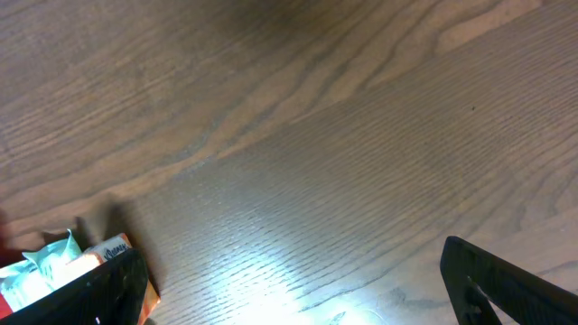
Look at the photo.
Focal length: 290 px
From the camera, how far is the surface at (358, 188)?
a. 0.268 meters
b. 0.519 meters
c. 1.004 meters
a
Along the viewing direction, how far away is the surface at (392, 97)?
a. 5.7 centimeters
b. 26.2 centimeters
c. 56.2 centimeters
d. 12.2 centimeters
b
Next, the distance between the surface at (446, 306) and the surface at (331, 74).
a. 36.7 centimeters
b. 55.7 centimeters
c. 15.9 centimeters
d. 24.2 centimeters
d
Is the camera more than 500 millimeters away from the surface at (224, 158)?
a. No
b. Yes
a
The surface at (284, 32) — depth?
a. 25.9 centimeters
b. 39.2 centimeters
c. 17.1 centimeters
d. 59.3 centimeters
a
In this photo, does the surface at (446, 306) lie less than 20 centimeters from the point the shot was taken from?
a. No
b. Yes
a
